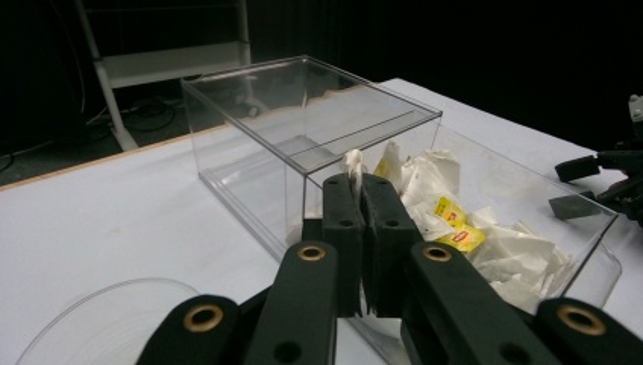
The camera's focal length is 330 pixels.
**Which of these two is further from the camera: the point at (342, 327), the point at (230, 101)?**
point at (230, 101)

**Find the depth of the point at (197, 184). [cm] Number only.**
35.9

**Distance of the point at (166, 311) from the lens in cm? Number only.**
24.0

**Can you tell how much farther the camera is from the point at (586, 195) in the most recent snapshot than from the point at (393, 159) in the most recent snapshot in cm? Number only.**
5.8

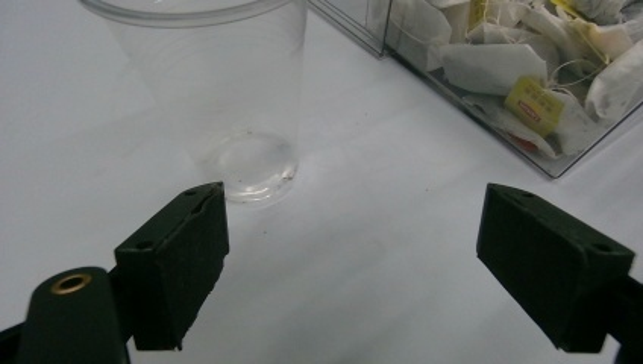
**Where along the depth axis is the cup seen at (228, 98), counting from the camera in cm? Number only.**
10.1

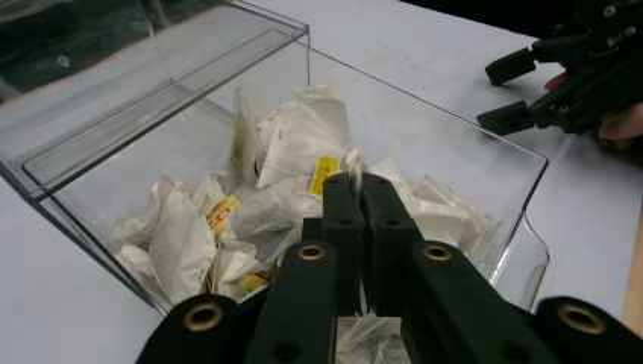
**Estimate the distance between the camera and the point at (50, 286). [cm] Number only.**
20.3

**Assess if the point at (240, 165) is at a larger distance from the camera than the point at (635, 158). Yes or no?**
no

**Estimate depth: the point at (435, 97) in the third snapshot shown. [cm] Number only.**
33.0

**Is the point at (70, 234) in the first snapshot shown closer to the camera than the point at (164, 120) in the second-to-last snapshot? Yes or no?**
no

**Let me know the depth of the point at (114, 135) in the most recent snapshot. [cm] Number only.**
28.4

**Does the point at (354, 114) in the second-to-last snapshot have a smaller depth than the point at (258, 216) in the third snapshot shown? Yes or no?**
no

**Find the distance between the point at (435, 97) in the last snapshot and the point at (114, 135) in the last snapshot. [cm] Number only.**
30.2

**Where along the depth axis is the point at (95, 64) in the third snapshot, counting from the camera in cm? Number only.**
28.2

